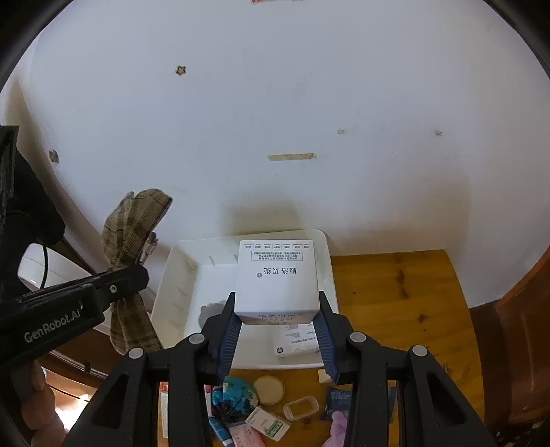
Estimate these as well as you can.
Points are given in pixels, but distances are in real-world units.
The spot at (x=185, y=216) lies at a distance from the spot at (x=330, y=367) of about 14.1 inches.
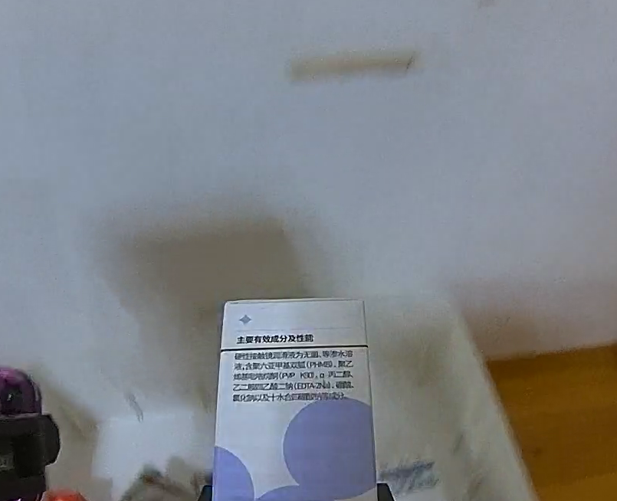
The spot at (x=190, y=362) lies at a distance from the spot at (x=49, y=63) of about 8.6 inches.
